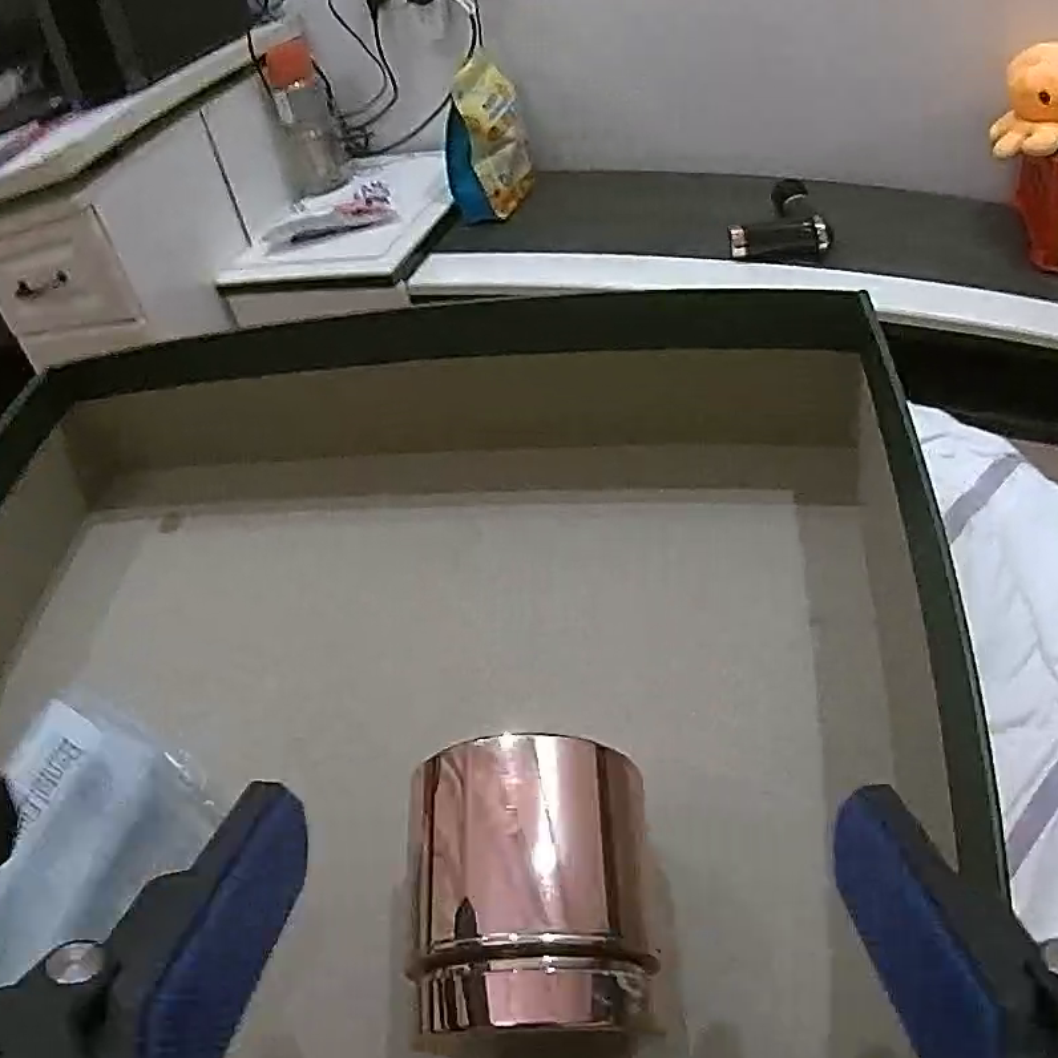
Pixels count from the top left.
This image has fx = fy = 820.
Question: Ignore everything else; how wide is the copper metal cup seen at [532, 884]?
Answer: approx. 42 mm

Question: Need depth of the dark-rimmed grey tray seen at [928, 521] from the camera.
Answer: approx. 155 mm

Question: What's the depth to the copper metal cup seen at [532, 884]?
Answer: approx. 128 mm

